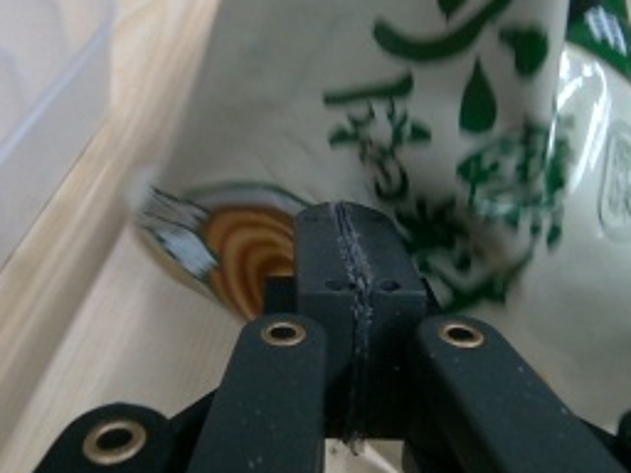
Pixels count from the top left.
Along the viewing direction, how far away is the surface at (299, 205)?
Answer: Roughly 114 millimetres
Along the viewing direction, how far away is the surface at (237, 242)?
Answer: Roughly 133 millimetres
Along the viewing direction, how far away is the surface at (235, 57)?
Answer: Roughly 107 millimetres
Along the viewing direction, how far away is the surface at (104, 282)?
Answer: Roughly 177 millimetres
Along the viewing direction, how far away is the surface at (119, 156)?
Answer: Roughly 206 millimetres
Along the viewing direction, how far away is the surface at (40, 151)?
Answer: Roughly 160 millimetres
